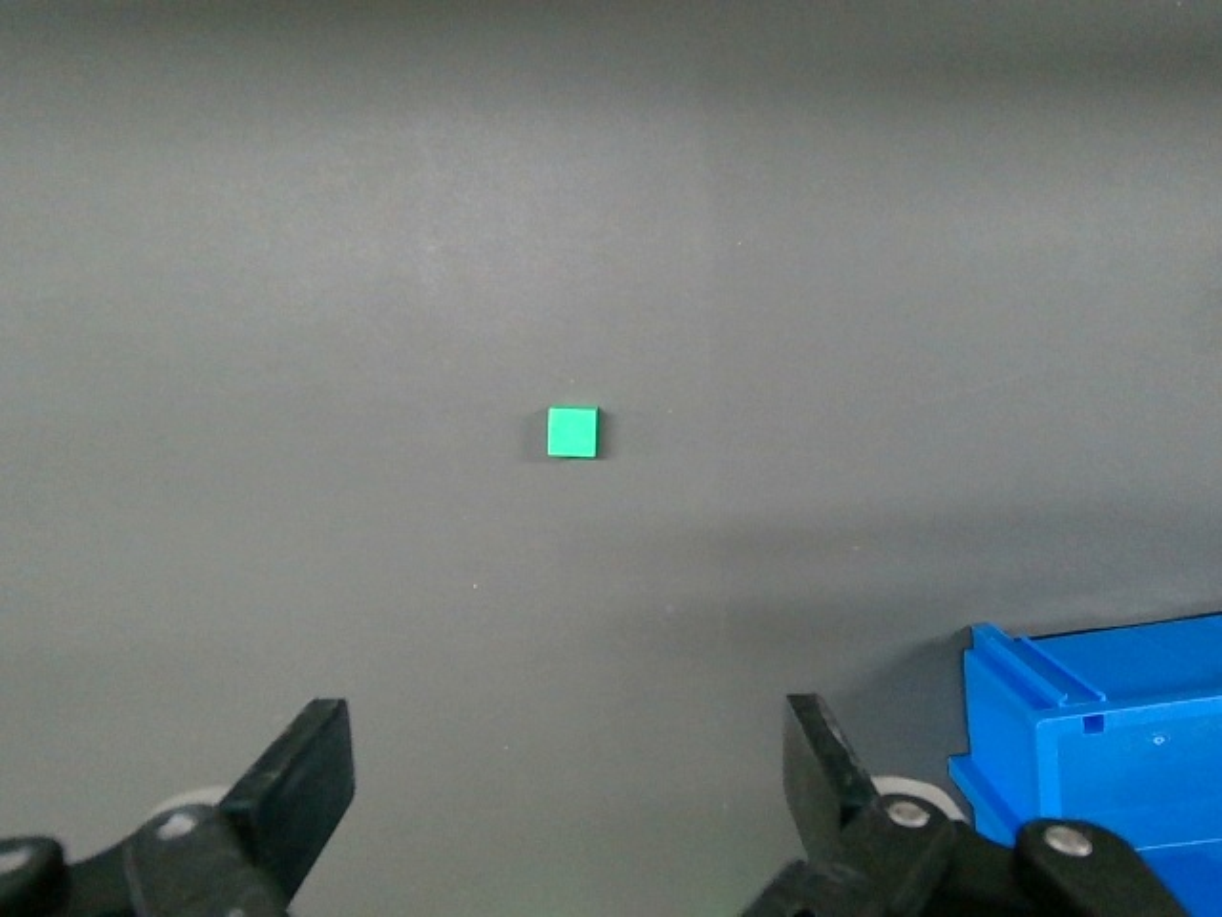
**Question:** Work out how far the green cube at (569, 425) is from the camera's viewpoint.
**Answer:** About 55.2 cm

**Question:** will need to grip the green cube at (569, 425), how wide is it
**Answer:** About 3.6 cm

